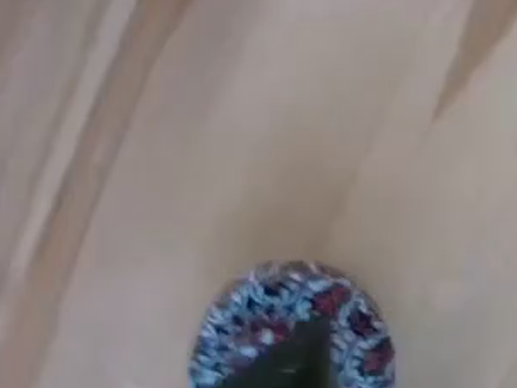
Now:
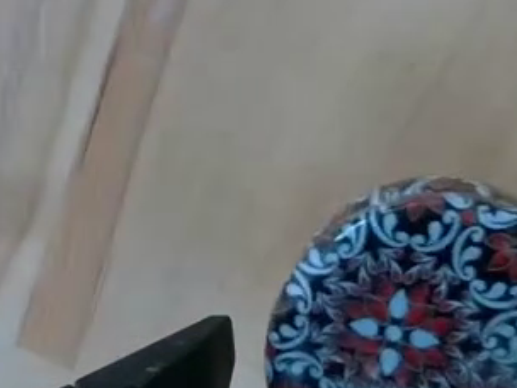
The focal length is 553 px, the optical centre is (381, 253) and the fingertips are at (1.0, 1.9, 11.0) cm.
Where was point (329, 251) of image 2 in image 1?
[226, 309]
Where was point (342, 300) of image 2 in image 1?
[230, 340]
